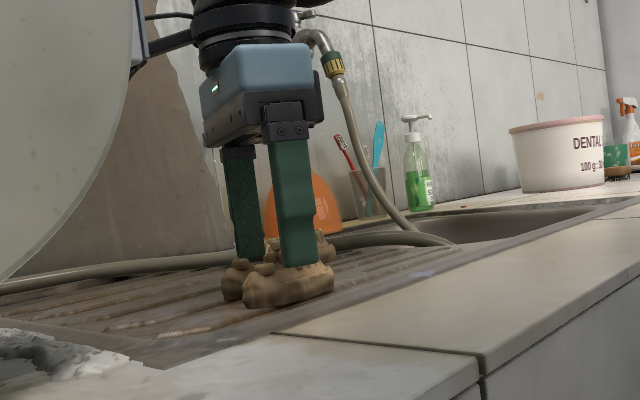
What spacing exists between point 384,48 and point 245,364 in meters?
1.133

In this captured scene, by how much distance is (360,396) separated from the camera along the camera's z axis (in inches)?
7.10

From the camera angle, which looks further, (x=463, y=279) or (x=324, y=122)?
(x=324, y=122)

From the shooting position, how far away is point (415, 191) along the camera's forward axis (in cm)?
111.3

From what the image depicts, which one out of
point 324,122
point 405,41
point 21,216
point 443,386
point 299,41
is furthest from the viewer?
point 405,41

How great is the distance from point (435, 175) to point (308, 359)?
119.7 centimetres

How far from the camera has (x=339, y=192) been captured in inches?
44.73

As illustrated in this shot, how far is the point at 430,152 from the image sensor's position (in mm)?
1381

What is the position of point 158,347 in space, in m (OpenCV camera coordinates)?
(-0.076, 0.069, 0.276)

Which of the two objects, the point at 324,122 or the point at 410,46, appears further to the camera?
the point at 410,46

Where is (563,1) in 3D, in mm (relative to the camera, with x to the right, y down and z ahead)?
(861, -702, 2088)

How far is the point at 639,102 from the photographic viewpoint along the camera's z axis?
229.0cm

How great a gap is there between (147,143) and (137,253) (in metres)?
0.147

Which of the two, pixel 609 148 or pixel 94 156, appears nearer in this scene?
pixel 94 156

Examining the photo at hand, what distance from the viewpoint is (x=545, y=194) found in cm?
120.3

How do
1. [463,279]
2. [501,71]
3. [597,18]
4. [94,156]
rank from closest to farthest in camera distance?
[94,156], [463,279], [501,71], [597,18]

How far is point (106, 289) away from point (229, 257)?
0.129m

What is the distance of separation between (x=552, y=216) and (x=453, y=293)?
2.031 feet

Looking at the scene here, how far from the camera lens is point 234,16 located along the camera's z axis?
36.3 cm

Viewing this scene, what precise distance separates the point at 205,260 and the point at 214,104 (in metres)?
0.271

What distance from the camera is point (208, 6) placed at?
376mm

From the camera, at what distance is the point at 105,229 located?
2.276 feet

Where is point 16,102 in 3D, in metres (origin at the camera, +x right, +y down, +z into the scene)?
(-0.115, -0.037, 0.223)
